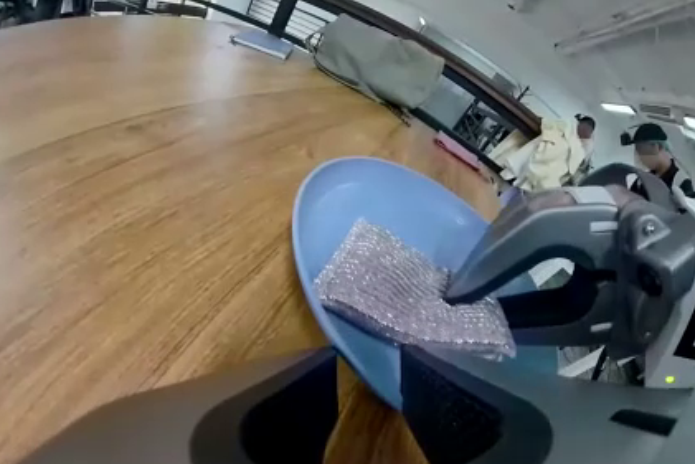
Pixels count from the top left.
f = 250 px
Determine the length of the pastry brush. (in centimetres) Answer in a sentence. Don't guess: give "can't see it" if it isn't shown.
can't see it
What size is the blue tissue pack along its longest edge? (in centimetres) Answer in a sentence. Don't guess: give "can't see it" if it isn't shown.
can't see it
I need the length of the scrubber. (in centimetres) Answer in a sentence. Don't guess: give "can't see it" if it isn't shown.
I'd put the scrubber at 10.7 centimetres.
